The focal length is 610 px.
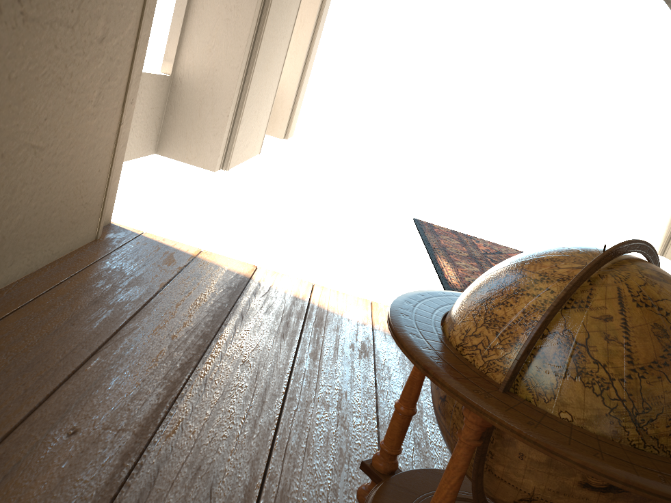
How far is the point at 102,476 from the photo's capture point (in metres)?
2.26

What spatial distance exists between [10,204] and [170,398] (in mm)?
1420

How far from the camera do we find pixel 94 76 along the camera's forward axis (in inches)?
151

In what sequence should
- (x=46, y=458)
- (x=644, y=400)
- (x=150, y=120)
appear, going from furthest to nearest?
1. (x=150, y=120)
2. (x=46, y=458)
3. (x=644, y=400)

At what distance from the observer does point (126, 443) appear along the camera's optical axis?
248 cm

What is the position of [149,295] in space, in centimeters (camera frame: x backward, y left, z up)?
(-397, 122, -29)

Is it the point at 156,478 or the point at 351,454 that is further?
the point at 351,454

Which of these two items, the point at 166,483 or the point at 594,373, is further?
the point at 166,483

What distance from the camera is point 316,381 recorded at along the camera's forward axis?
354 centimetres

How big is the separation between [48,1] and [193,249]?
247cm

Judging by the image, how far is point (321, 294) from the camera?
5052mm

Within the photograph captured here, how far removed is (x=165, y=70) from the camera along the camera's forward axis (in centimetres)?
851

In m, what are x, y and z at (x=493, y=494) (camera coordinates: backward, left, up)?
(-1.79, -0.47, -0.72)

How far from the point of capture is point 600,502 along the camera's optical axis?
1586 mm

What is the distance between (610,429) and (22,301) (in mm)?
3074

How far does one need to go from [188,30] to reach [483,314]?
781 centimetres

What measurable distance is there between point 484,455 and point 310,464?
4.09 feet

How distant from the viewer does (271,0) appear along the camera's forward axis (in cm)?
876

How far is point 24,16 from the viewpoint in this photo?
114 inches

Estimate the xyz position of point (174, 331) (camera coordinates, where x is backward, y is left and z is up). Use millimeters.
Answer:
(-3582, 958, -477)

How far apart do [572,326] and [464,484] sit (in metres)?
1.19

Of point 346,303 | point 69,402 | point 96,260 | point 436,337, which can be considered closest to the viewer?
point 436,337

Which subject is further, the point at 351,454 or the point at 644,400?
the point at 351,454
